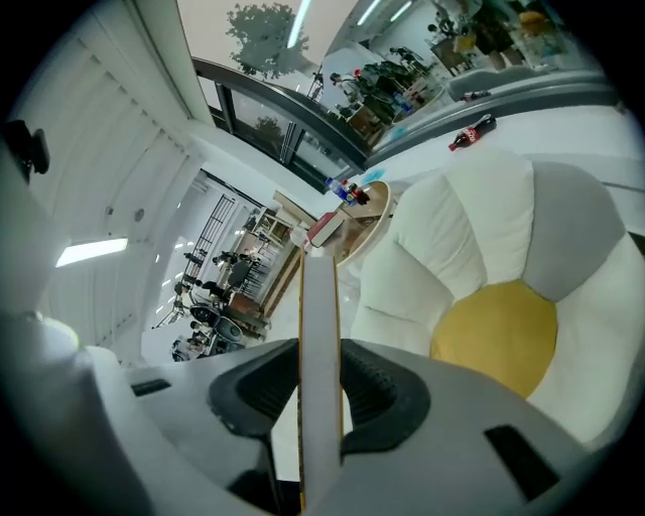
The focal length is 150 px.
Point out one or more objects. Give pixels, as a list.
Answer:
- book (319,344)
- cushion (496,338)

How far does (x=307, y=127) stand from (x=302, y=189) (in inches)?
35.61

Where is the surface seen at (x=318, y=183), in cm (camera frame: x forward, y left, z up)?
(174.4, 4.9, 93.3)

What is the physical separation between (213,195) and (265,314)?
442.6 cm

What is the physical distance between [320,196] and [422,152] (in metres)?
1.399

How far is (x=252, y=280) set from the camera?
3.212 meters

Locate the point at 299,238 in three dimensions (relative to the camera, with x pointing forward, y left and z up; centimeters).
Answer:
(206.1, 31.6, 30.5)

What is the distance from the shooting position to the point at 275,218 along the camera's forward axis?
260.1 cm

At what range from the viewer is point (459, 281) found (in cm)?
35.4

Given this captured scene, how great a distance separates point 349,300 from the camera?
1142 mm

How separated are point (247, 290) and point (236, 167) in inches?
95.86

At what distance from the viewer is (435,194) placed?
31.8 centimetres

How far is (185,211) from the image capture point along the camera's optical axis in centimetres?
382.7

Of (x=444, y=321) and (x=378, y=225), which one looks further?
(x=378, y=225)

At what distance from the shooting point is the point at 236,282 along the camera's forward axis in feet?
9.950

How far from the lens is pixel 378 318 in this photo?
1.556ft

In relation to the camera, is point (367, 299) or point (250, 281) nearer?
point (367, 299)

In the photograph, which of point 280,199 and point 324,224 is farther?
point 280,199
